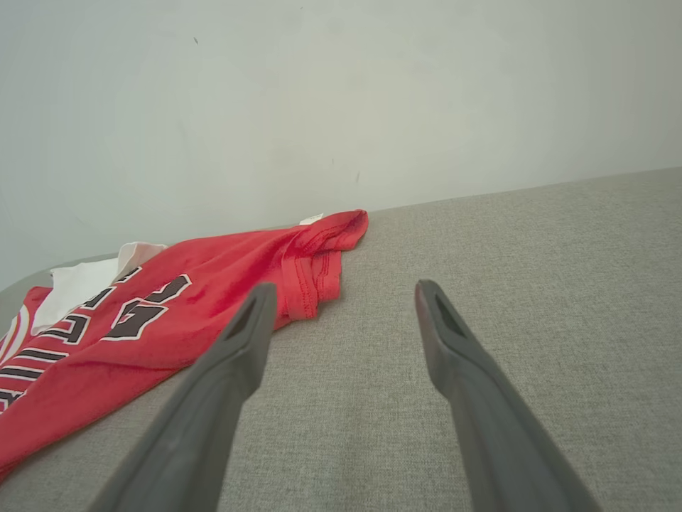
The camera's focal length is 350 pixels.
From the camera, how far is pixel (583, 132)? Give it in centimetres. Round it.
50 cm.
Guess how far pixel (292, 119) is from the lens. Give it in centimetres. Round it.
58 cm.
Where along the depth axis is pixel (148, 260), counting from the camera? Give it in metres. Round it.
0.37 m.
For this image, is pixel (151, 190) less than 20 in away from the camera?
No.
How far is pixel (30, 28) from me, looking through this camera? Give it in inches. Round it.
23 in.
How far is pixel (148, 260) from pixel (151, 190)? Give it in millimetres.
378 mm.
